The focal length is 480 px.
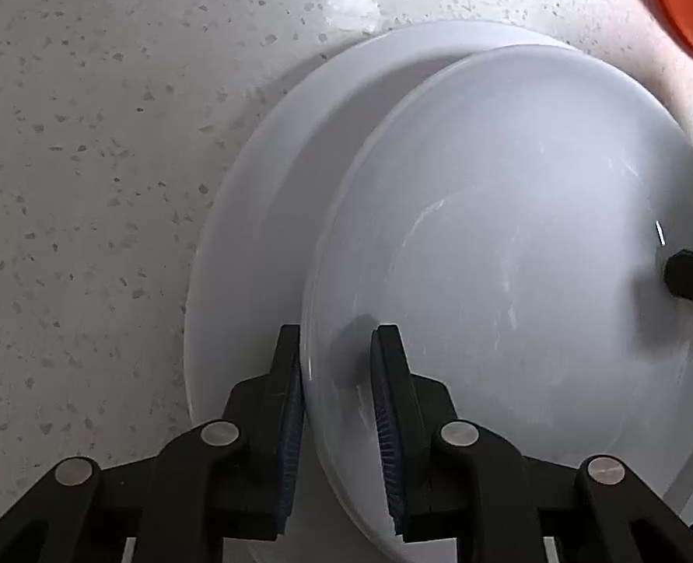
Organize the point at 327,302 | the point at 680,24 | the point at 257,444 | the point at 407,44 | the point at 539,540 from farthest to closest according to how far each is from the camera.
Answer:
the point at 680,24
the point at 407,44
the point at 327,302
the point at 257,444
the point at 539,540

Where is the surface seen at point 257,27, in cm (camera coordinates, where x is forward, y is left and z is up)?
(15.0, 3.1, 8.8)

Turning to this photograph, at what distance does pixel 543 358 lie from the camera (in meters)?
0.149

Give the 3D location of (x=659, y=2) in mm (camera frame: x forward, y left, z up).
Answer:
(218, -201, 170)

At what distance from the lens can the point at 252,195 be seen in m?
0.130

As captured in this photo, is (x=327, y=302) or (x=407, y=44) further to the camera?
(x=407, y=44)

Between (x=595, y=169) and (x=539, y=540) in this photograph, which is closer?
(x=539, y=540)

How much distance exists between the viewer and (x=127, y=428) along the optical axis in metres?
0.127

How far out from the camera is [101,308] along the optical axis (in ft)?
0.424

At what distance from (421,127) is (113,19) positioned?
11.6cm

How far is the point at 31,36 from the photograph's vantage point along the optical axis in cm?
12.8

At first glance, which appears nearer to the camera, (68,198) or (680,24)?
(68,198)

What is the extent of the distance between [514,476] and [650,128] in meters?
0.145

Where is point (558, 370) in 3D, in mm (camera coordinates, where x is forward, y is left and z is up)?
(150, -71, -32)

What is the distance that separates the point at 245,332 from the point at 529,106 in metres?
0.109

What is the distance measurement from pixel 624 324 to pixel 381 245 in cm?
10.2

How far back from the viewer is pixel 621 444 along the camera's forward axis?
15.1cm

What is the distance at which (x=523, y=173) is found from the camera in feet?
0.474

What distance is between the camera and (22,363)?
0.396 ft

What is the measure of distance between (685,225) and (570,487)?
0.141 meters

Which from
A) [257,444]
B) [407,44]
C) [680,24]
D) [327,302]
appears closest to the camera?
[257,444]

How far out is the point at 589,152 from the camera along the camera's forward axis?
0.149 meters

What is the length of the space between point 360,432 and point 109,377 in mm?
74
